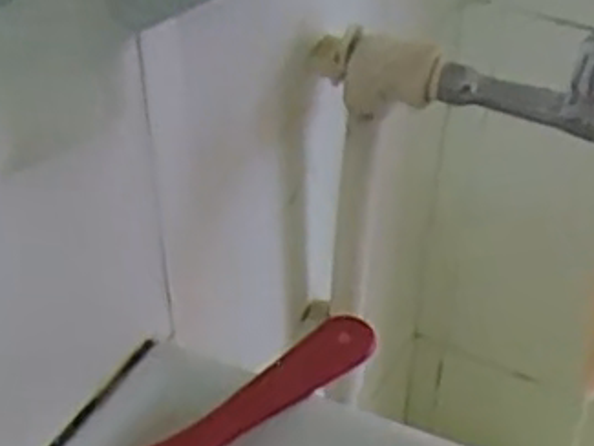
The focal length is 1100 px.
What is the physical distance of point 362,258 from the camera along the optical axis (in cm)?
100.9

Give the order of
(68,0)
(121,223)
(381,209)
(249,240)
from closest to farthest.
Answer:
(68,0) → (121,223) → (249,240) → (381,209)

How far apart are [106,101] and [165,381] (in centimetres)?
35.6

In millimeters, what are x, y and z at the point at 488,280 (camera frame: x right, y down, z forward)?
(179, 54, 1028)

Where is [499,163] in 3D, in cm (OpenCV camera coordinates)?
(17.3, -5.0, 94.9)

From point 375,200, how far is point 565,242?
0.183m

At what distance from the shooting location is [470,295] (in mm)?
1031

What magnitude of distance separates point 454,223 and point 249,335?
11.57 inches

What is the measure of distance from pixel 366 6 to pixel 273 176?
33.0 cm

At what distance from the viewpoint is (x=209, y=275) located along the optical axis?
72.1cm

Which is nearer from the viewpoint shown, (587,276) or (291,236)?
(291,236)

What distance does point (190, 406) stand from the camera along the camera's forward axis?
54.8 cm

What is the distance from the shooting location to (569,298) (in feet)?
3.407

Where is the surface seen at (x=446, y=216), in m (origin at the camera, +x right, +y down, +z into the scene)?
(0.133, -0.005, 0.983)

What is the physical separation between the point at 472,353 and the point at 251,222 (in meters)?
0.435

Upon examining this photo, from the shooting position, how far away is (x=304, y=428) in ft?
1.743

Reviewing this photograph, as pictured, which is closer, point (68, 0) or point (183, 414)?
point (68, 0)

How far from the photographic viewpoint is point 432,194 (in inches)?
38.01

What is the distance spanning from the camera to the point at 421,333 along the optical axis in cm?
105.7

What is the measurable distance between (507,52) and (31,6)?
689 mm

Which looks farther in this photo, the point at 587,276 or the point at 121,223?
the point at 587,276

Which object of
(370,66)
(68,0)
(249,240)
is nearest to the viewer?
(68,0)

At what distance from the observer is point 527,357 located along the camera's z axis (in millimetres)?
1056
